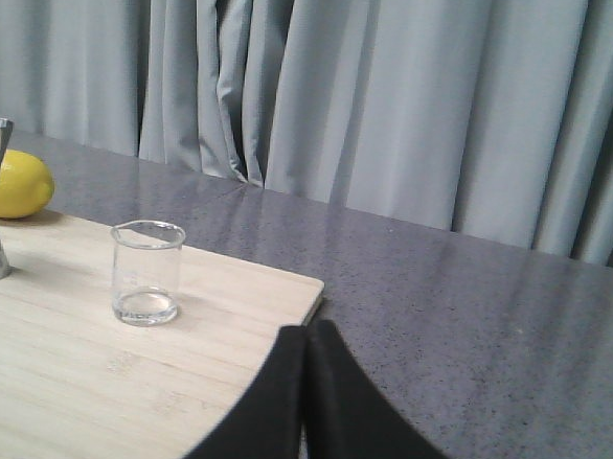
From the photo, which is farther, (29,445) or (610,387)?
(610,387)

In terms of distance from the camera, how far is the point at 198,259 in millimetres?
473

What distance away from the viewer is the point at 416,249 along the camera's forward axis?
0.651 meters

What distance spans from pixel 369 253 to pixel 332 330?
0.505m

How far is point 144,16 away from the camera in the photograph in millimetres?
829

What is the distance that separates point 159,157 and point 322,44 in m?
0.330

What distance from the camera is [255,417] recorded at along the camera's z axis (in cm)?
7.7

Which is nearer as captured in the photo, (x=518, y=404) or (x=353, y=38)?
(x=518, y=404)

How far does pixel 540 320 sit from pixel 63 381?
16.77 inches

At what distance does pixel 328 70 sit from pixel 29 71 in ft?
1.744

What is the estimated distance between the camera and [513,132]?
700mm

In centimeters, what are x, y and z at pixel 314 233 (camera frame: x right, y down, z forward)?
(1.0, 0.5, 64.8)

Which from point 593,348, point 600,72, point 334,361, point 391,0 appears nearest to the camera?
point 334,361

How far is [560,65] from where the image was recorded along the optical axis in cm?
65.1

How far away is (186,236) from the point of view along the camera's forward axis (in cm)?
57.1

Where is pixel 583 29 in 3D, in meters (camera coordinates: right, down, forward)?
(0.348, -0.252, 0.643)

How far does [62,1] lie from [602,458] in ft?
3.160

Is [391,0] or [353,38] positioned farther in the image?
[353,38]

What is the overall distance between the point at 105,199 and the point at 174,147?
21.5cm

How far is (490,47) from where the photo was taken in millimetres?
692

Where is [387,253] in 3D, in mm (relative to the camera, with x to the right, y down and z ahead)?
(98, 29, 619)

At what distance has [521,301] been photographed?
54.7cm

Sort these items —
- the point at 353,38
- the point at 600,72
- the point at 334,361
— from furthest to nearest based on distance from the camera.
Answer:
the point at 353,38, the point at 600,72, the point at 334,361
